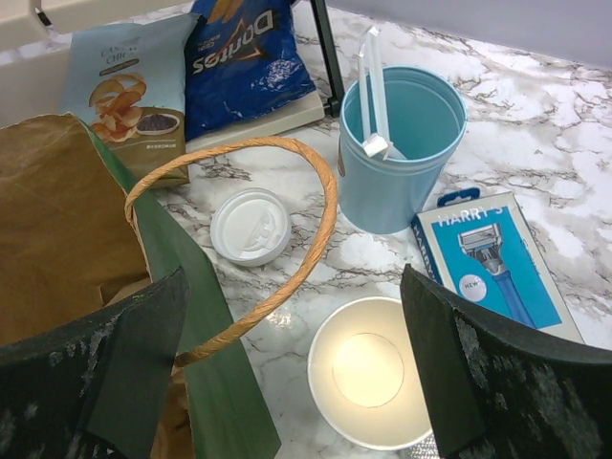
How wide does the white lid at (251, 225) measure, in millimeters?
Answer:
92 mm
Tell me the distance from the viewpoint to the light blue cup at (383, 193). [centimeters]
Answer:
35.6 cm
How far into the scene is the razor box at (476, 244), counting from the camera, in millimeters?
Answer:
405 mm
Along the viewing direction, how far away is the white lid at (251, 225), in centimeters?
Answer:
43.6 cm
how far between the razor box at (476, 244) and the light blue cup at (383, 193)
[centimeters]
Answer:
13.1 cm
